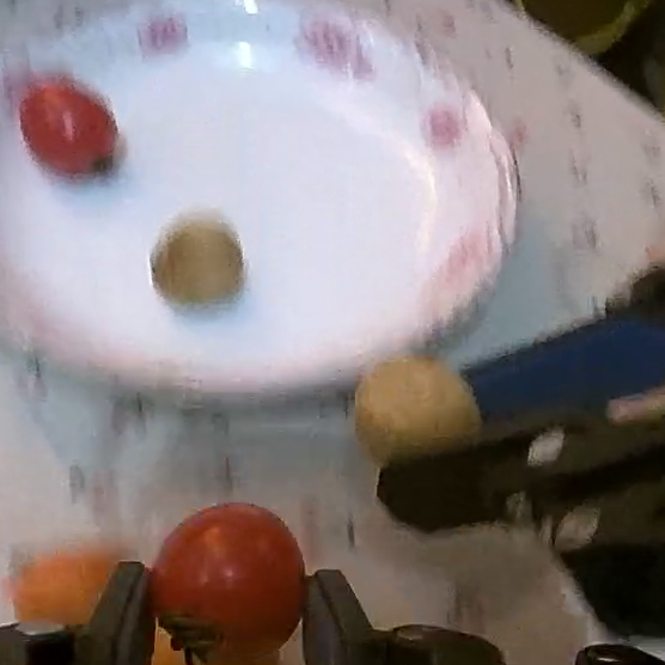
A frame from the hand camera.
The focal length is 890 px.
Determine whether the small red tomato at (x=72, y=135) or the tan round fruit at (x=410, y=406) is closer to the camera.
the tan round fruit
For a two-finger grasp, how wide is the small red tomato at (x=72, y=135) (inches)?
approx. 1.2 inches
